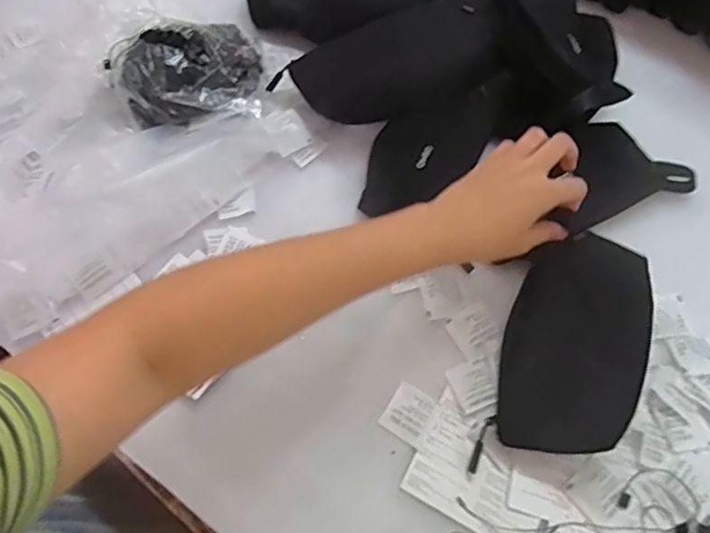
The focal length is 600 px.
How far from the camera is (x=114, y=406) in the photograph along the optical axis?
0.32 metres

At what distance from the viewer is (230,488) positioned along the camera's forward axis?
0.47 m

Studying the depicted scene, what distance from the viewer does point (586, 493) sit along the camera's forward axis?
0.47 m

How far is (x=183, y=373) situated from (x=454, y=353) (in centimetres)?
24.8

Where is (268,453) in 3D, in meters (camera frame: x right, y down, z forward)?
(-0.068, 0.144, 0.478)

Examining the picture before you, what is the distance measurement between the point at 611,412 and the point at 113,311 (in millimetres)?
364

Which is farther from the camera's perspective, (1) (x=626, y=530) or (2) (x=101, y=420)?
(1) (x=626, y=530)

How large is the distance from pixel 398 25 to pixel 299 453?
1.298 feet

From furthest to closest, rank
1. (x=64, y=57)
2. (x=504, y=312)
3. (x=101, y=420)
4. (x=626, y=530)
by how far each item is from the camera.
(x=64, y=57), (x=504, y=312), (x=626, y=530), (x=101, y=420)

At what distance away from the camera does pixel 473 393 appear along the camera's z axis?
1.629ft

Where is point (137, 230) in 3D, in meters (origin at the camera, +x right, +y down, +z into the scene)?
(-0.193, -0.032, 0.527)

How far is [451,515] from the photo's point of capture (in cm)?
45.8

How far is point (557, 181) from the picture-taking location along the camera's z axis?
18.13 inches

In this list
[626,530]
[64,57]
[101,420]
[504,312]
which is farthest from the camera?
[64,57]

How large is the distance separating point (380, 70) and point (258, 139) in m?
0.14

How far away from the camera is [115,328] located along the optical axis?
316 millimetres

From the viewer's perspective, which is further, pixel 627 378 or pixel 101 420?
pixel 627 378

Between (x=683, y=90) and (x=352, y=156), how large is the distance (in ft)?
1.17

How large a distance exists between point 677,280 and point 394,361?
26.9 centimetres

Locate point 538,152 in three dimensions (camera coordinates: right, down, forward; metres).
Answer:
(0.142, -0.090, 0.466)

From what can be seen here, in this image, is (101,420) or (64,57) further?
(64,57)

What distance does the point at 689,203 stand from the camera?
1.910 feet

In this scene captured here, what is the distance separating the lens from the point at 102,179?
1.576 ft
